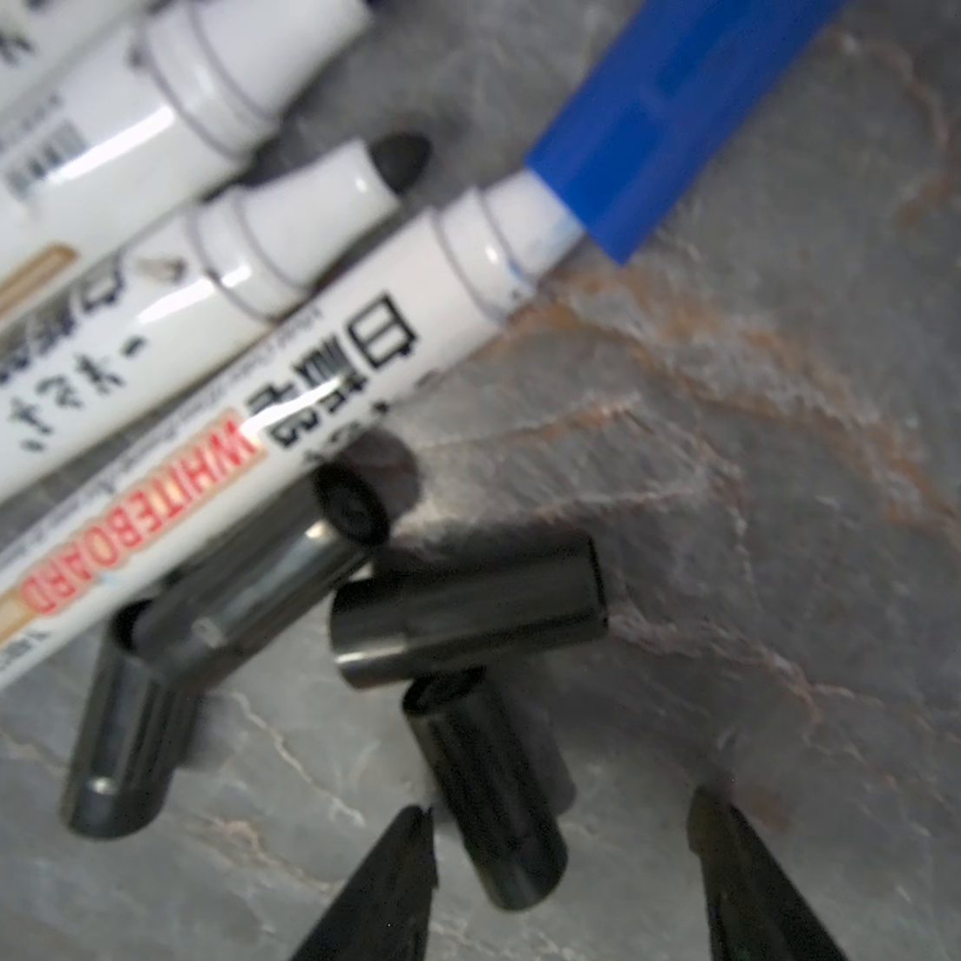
Does the cap near 699,56 come after or before the image centre in a right-to-left scan?
[a] before
[b] after
[a]
Would nudging the slim white marker pen near 152,121 rightward in the camera's view give it more room from the cap near 699,56?
[a] yes
[b] no
[b]
